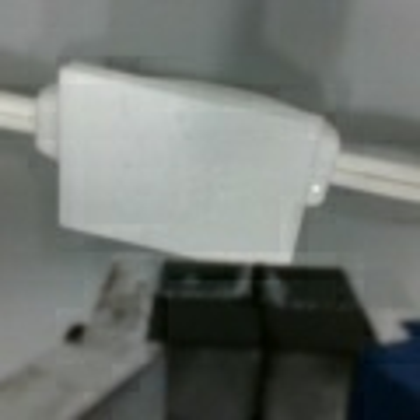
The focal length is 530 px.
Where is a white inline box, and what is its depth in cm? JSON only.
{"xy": [187, 166], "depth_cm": 9.0}
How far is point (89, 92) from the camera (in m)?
0.087
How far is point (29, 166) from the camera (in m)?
0.117
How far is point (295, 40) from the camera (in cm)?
10.6
